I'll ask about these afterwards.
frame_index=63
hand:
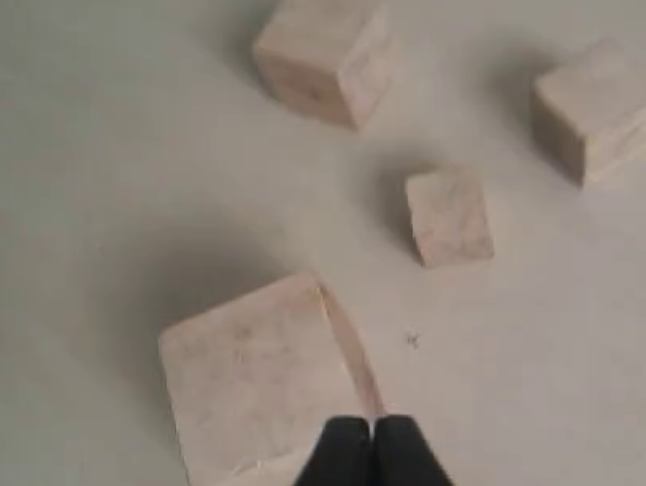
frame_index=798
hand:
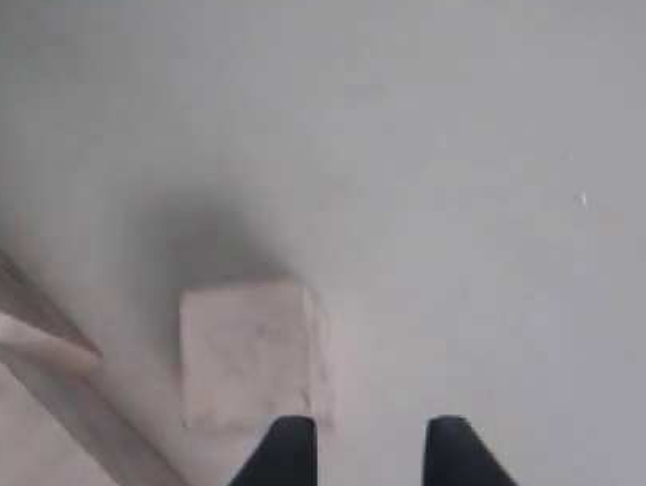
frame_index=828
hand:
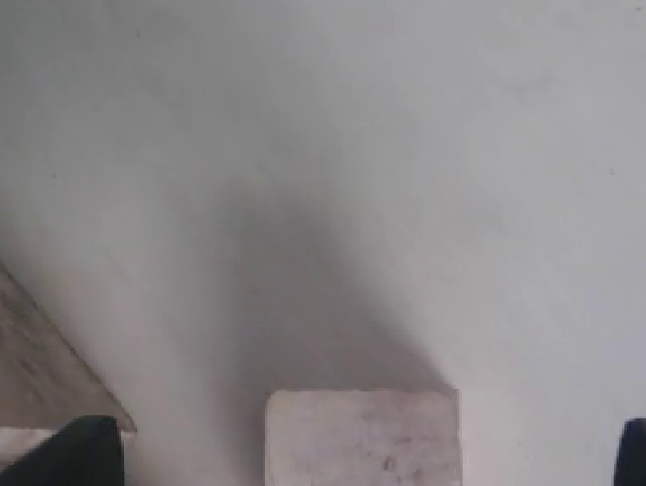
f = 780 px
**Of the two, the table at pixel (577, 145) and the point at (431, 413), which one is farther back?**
The table at pixel (577, 145)

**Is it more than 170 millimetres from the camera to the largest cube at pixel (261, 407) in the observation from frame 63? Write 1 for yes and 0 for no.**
1

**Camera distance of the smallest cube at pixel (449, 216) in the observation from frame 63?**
400 millimetres

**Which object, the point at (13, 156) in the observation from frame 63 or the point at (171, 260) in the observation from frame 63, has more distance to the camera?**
The point at (13, 156) in the observation from frame 63

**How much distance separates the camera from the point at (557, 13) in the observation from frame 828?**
200 millimetres

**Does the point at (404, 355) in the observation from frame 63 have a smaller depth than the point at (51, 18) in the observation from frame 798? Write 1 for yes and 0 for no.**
0

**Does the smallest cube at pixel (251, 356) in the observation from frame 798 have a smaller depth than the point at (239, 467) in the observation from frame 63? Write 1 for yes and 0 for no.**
1

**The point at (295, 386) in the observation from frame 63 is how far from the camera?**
327 millimetres

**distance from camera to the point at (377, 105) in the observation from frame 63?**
494 millimetres

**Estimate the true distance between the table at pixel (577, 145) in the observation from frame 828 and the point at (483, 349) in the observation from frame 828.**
56 millimetres

